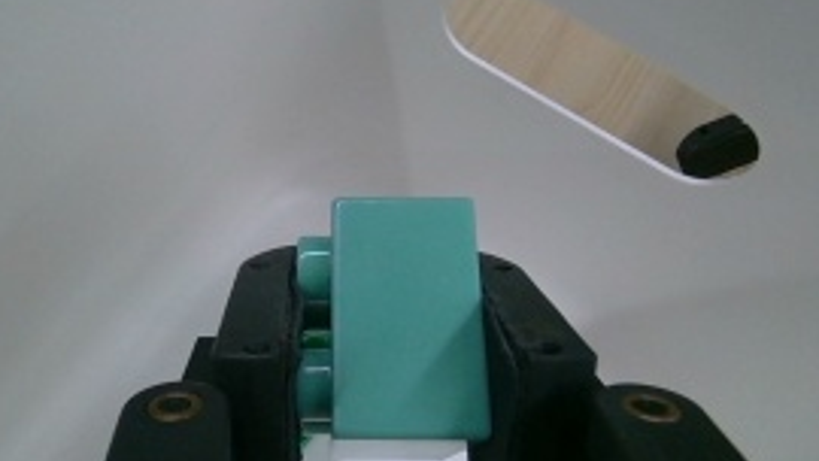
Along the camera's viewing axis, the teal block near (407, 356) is 0.092 m out.
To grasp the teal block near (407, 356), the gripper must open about 0.021 m.
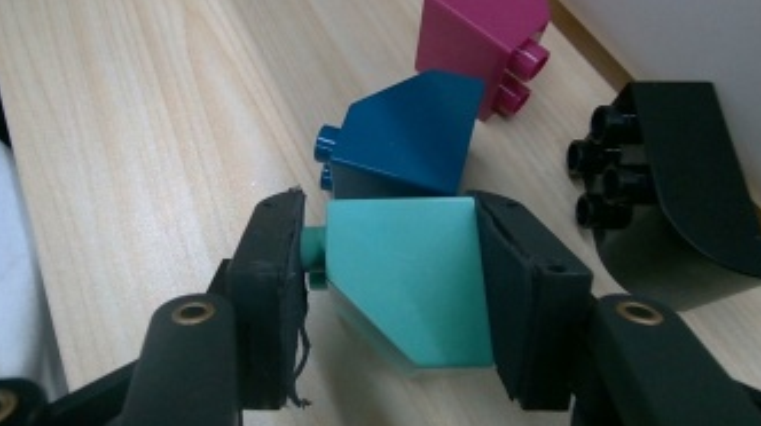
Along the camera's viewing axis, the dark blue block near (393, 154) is 0.112 m out.
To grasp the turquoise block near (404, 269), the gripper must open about 0.023 m.
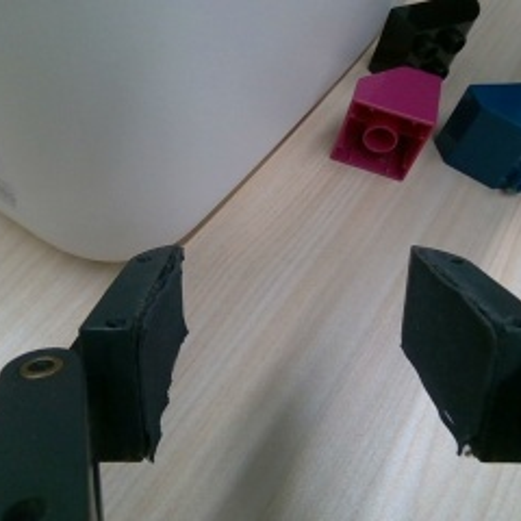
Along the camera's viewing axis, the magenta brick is 0.170 m out.
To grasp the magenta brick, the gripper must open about 0.031 m.
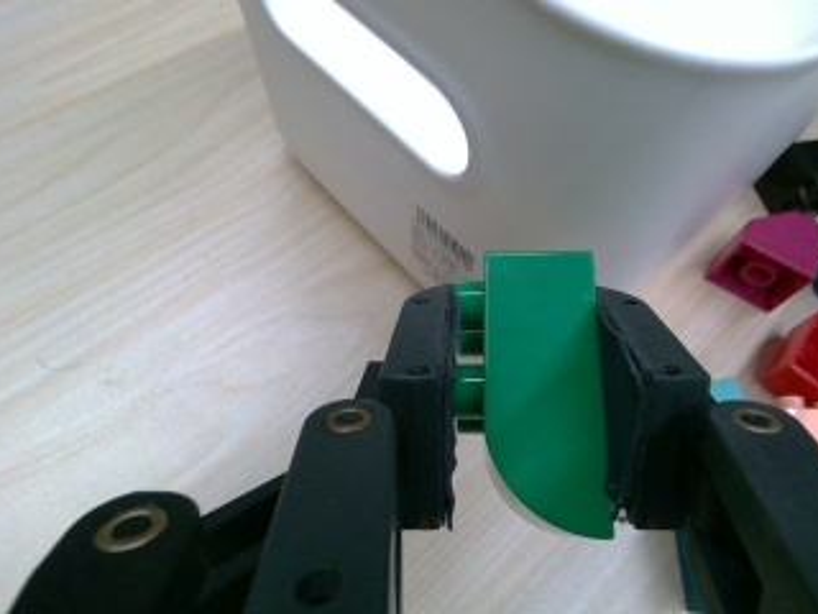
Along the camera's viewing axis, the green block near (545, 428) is 0.090 m out.
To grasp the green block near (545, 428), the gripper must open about 0.019 m.
